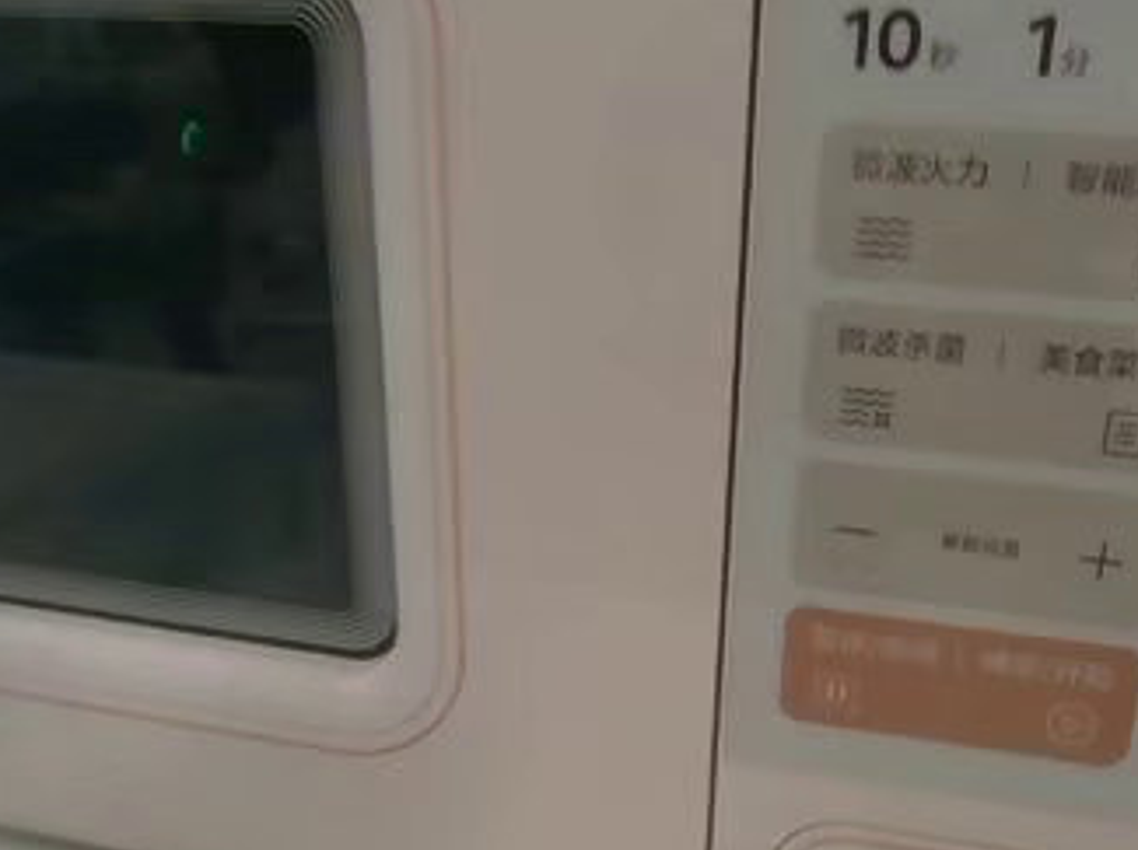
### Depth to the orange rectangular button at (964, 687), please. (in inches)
9.2 inches

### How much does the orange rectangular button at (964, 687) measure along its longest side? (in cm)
5.9 centimetres

